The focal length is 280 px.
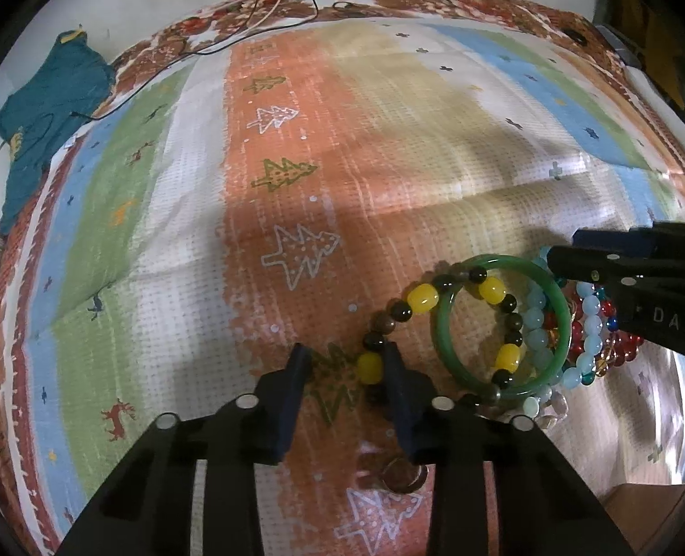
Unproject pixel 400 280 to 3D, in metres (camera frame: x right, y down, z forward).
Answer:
(0.028, 0.001, 0.129)

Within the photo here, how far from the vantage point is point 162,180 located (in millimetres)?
174

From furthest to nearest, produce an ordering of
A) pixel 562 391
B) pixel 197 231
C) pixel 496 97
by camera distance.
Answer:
pixel 496 97 > pixel 197 231 > pixel 562 391

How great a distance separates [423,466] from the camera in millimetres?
94

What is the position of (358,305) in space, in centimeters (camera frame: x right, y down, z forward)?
(0.7, 1.3, 12.6)

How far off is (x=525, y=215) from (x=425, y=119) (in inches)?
4.03

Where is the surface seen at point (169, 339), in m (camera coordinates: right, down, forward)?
(-0.091, 0.032, 0.121)

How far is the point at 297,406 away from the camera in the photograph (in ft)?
0.289

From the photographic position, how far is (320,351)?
4.68 inches

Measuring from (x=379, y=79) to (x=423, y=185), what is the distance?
0.465 feet

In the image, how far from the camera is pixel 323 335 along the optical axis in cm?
12.2

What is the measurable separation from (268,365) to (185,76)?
0.401 meters

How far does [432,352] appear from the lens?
0.382 ft

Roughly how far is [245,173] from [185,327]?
105mm

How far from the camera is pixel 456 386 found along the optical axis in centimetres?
11.0

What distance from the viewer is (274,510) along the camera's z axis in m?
0.086

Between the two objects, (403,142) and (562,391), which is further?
(403,142)

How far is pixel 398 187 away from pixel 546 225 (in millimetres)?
98

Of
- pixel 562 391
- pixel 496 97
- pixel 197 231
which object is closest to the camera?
pixel 562 391

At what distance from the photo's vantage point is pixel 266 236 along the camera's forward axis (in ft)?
0.469

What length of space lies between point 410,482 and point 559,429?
3.30 inches

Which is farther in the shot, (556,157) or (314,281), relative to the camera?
(556,157)
